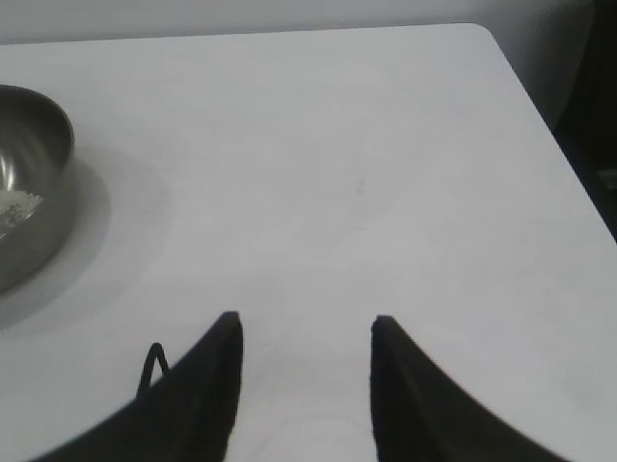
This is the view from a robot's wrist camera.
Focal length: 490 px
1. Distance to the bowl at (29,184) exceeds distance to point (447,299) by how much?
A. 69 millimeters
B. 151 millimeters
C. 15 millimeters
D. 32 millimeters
A
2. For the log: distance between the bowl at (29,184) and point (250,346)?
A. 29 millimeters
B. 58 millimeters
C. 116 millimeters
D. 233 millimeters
D
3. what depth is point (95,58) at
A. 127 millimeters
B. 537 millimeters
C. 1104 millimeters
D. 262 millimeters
B
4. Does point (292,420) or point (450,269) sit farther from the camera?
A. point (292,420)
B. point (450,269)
B
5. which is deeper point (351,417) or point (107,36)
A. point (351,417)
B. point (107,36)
B
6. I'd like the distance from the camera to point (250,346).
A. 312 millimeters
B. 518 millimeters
A
